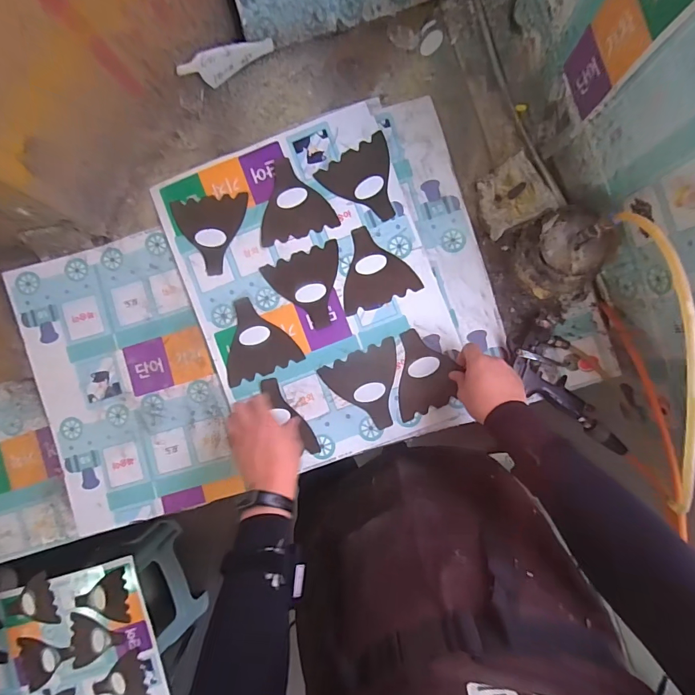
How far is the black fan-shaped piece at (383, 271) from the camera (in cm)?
62.7
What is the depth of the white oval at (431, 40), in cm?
63.7
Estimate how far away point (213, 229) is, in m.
0.635
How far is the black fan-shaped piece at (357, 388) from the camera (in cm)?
62.0
